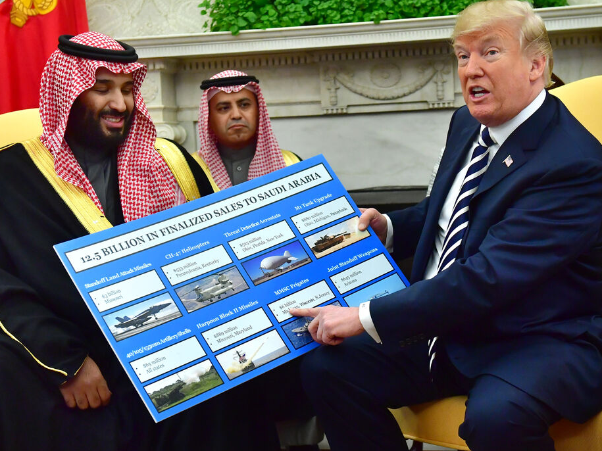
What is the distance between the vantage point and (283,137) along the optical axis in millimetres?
4741

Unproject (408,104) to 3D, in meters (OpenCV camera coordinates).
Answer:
(0.65, -0.73, 4.53)

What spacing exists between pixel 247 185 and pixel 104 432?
0.83 meters

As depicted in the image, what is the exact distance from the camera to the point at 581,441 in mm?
1937

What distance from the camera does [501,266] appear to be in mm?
1918

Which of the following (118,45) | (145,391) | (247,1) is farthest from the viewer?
(247,1)

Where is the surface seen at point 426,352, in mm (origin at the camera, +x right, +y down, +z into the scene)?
(369, 374, 2198)

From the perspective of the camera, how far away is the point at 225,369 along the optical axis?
2028 mm

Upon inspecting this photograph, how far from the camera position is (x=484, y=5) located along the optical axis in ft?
6.94

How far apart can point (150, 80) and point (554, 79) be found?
8.13 ft

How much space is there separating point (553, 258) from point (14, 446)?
5.03ft

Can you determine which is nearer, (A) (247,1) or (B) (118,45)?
(B) (118,45)

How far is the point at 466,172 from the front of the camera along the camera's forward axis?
223cm

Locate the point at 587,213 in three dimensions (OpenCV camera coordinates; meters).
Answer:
(0.76, -0.03, 1.96)

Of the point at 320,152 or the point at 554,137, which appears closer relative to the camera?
the point at 554,137

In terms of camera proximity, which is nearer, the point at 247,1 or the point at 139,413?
the point at 139,413

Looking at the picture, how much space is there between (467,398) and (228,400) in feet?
2.28

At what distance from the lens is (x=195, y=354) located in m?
2.02

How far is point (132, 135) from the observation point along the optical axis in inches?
106

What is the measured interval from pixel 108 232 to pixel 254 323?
1.57 ft

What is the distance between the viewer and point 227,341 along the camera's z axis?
2.06 m

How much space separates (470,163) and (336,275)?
1.70ft

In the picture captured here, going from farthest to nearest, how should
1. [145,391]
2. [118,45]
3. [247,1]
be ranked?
[247,1] > [118,45] > [145,391]
